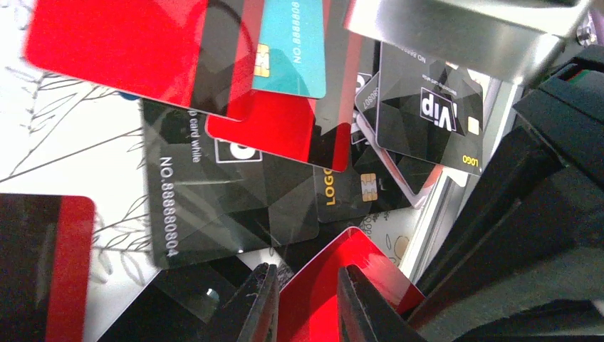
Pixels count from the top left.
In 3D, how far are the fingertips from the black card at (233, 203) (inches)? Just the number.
1.3
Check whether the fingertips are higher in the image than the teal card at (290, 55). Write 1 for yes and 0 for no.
0
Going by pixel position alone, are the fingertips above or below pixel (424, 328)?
above
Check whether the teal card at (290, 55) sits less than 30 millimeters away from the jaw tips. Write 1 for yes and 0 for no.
0
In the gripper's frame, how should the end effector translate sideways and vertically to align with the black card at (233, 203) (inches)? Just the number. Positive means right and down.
-0.9, -0.9
